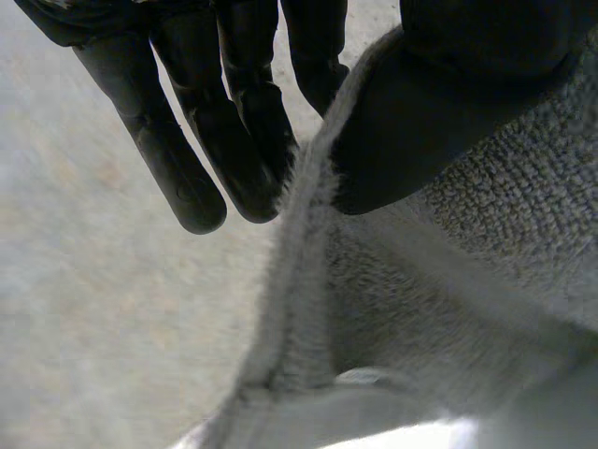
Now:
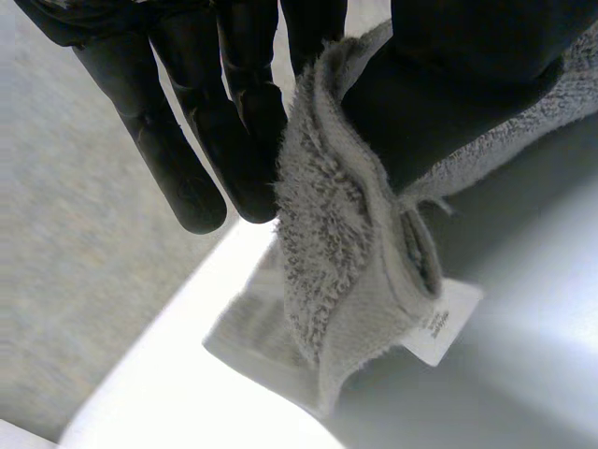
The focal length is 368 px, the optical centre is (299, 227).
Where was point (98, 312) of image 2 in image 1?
[149, 399]
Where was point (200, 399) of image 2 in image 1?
out of view
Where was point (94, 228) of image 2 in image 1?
[177, 310]
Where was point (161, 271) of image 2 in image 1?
[224, 374]
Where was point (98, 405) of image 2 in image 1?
out of view
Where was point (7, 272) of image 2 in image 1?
[86, 330]
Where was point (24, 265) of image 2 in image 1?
[103, 327]
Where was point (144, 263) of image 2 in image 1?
[211, 359]
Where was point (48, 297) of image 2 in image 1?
[109, 367]
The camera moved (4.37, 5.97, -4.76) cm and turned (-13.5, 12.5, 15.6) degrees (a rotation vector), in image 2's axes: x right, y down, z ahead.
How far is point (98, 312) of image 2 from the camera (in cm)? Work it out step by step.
Same point in image 1: (149, 399)
Lens distortion: small
Without the rotation = (149, 399) rotated by (13.5, -12.5, -15.6) degrees = (109, 359)
Shift in y = 359 - 312 = 47 px
Pixels from centre = 359 - 227 = 132 px
Depth = (focal length × move down - pixels from centre × move ahead) / shift = (368 × 5.97 - 132 × (-4.76)) / 47 = (2196.96 - (-628.32)) / 47 = 2825.28 / 47 = 60.1 cm
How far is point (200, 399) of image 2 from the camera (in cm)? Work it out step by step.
Same point in image 1: out of view, so can't triangulate
Depth by eye ≈ 41.3 cm
